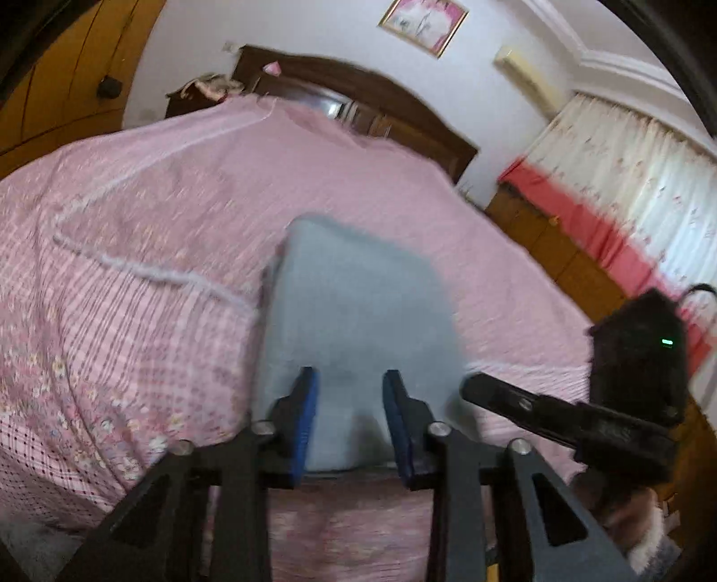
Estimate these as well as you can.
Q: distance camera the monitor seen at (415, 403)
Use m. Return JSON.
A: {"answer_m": null}
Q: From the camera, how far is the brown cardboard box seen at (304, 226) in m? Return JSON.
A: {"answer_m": null}
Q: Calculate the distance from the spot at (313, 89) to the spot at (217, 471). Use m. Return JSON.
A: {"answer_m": 2.50}
